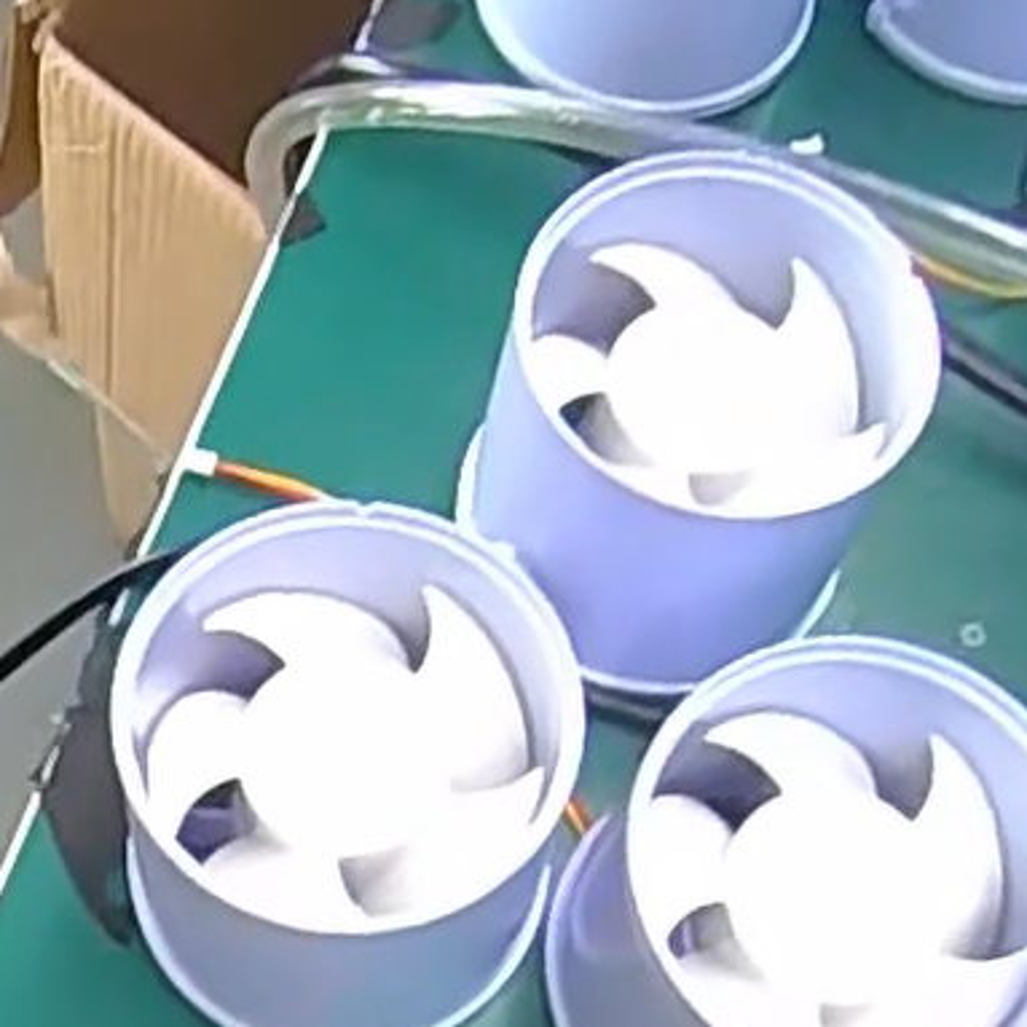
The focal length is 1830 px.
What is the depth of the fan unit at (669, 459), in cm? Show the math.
Endpoints: (682, 152), (682, 699)
Physical size ≈ 7.1 cm
Size in pixels = 699 − 152 = 547 px
Distance = focal length × physical size / size in pixels = 1830 × 7.1 / 547 = 23.8 cm
